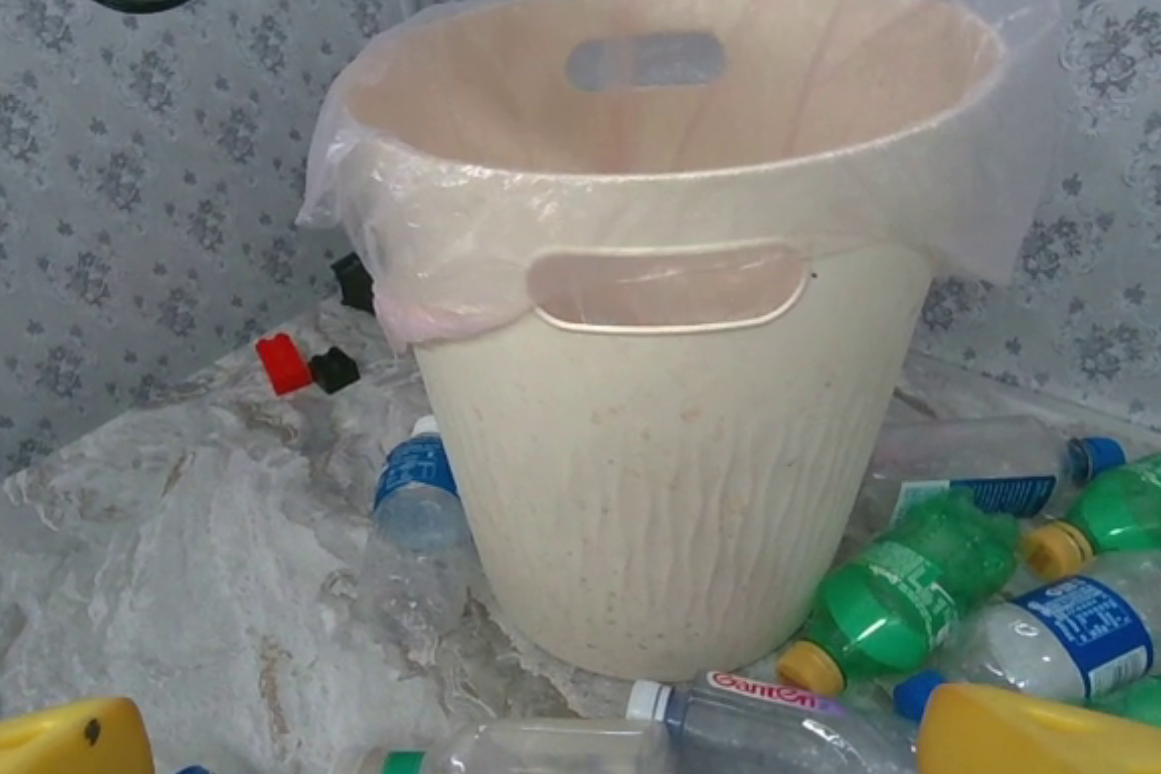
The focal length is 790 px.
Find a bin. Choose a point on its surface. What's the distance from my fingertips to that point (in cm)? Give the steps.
Where the fingertips would meet: pixel (534, 730), depth ≈ 9.3 cm
Bin: pixel (654, 212), depth ≈ 23.3 cm
Forward = object depth - fingertip depth = 23.3 - 9.3 = 14.0 cm
Right of the fingertips ≈ 3.7 cm
Down from the fingertips ≈ -10.1 cm
Distance = √(forward² + right² + down²) = √(14.0² + 3.7² + (-10.1)²) = 17.7 cm
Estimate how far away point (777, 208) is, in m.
0.233
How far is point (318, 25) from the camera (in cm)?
73.8
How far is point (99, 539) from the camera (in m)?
0.564
